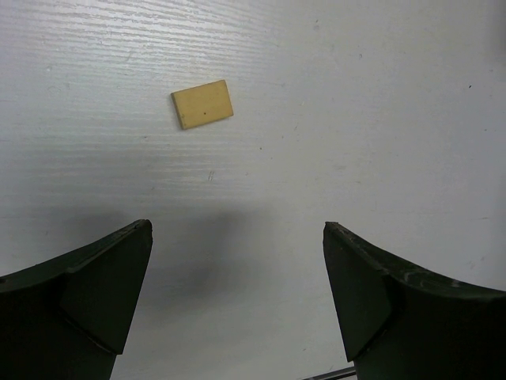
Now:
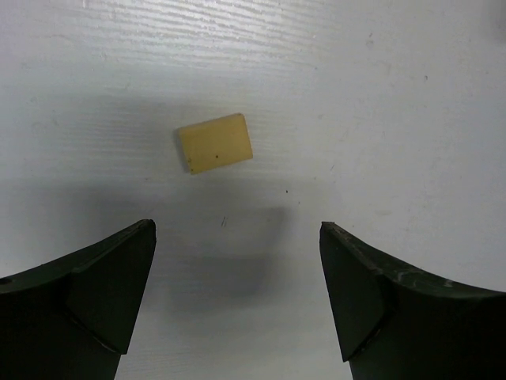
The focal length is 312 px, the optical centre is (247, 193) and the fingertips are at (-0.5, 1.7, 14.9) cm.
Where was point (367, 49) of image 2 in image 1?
[314, 32]
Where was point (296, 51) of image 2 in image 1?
[262, 32]
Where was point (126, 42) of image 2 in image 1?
[128, 21]
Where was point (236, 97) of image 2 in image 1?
[217, 68]
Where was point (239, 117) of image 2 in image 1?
[221, 82]
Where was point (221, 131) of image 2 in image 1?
[208, 93]
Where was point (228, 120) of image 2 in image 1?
[213, 85]
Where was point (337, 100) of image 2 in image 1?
[295, 72]
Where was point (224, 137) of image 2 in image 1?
[210, 97]
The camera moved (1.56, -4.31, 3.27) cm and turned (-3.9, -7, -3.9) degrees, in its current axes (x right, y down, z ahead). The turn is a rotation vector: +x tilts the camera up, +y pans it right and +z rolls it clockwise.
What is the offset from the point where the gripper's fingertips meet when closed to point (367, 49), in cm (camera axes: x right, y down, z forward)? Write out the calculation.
Same point in image 1: (314, 32)
Lens distortion: small
Without the rotation = (314, 32) rotated by (3.9, 7, 3.9) degrees = (371, 4)
Shift in y = 4 − 49 = -45 px
Pixels from centre = 4 − 193 = -189 px
Depth = (focal length × move down − pixels from centre × move ahead) ÷ shift = (312 × (-4.31) − (-189) × 3.27) ÷ (-45) = (-1344.72 − (-618.03)) ÷ (-45) = -726.69 ÷ (-45) = 16.1 cm
Right of the camera = (x − centre x) × depth ÷ focal length = (367 − 247) × 16.1 ÷ 312 = 6.2 cm
Down from the camera = (y − centre y) × depth ÷ focal length = (49 − 193) × 16.1 ÷ 312 = -7.4 cm
From the fingertips = (right, down, depth) − fingertips = (6.2, -7.4, 16.1) − (-0.5, 1.7, 14.9) = (6.7, -9.1, 1.2) cm
Between the fingers? no
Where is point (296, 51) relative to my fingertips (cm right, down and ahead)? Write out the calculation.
Same point in image 1: (262, 32)
Lens distortion: small
Without the rotation = (262, 32) rotated by (3.9, 7, 3.9) degrees = (314, 4)
Shift in y = 4 − 51 = -47 px
Pixels from centre = 4 − 193 = -189 px
Depth = (focal length × move down − pixels from centre × move ahead) ÷ shift = (312 × (-4.31) − (-189) × 3.27) ÷ (-47) = (-1344.72 − (-618.03)) ÷ (-47) = -726.69 ÷ (-47) = 15.5 cm
Right of the camera = (x − centre x) × depth ÷ focal length = (296 − 247) × 15.5 ÷ 312 = 2.4 cm
Down from the camera = (y − centre y) × depth ÷ focal length = (51 − 193) × 15.5 ÷ 312 = -7.1 cm
From the fingertips = (right, down, depth) − fingertips = (2.4, -7.1, 15.5) − (-0.5, 1.7, 14.9) = (2.9, -8.8, 0.6) cm
Between the fingers? no
